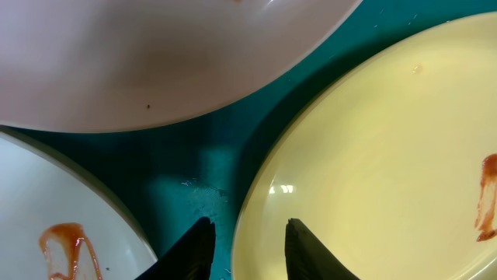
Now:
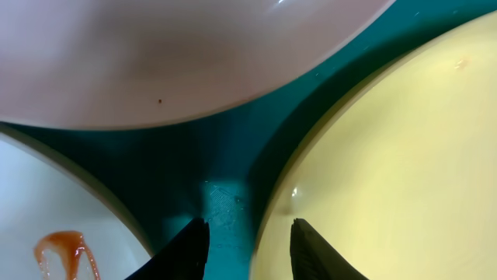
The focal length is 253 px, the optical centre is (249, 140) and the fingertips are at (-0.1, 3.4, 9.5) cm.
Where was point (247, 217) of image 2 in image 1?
[230, 208]
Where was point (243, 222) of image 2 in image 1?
[227, 213]
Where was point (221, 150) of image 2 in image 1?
[206, 148]
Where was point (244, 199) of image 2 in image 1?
[227, 192]
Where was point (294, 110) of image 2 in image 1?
[269, 112]
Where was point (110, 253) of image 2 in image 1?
[108, 242]
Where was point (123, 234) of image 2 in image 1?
[120, 226]
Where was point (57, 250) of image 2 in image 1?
[59, 240]
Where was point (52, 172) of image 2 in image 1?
[52, 168]
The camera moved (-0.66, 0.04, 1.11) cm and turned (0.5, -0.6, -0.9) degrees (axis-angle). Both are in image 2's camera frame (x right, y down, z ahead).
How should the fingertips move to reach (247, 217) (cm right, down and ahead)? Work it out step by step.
Same point in image 1: (230, 208)
Lens distortion: small
With the camera's turn undone = (230, 208) rotated by (-0.5, 0.6, 0.9) degrees = (232, 210)
Parallax in x = 232 - 247 = -15 px
Pixels from centre = 232 - 249 = -17 px
Depth = (focal length * move right - pixels from centre * move ahead) / parallax = (253 * (-0.66) - (-17) * 1.11) / (-15) = (-166.98 - (-18.87)) / (-15) = -148.11 / (-15) = 9.9 cm
Right of the camera = (x - centre x) * depth / focal length = (247 - 249) * 9.9 / 253 = -0.1 cm
Down from the camera = (y - centre y) * depth / focal length = (217 - 140) * 9.9 / 253 = 3.0 cm
From the fingertips = (right, down, depth) - fingertips = (-0.1, 3.0, 9.9) - (-0.1, 3.4, 9.5) = (0.0, -0.4, 0.4) cm
If I closed now, would that point be between the fingertips? yes
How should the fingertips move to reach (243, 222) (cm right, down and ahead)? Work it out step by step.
Same point in image 1: (227, 213)
Lens distortion: small
With the camera's turn undone = (227, 213) rotated by (-0.5, 0.6, 0.9) degrees = (228, 215)
Parallax in x = 228 - 243 = -15 px
Pixels from centre = 228 - 249 = -21 px
Depth = (focal length * move right - pixels from centre * move ahead) / parallax = (253 * (-0.66) - (-21) * 1.11) / (-15) = (-166.98 - (-23.31)) / (-15) = -143.67 / (-15) = 9.6 cm
Right of the camera = (x - centre x) * depth / focal length = (243 - 249) * 9.6 / 253 = -0.2 cm
Down from the camera = (y - centre y) * depth / focal length = (222 - 140) * 9.6 / 253 = 3.1 cm
From the fingertips = (right, down, depth) - fingertips = (-0.2, 3.1, 9.6) - (-0.1, 3.4, 9.5) = (-0.1, -0.3, 0.1) cm
If I closed now, would that point be between the fingertips? yes
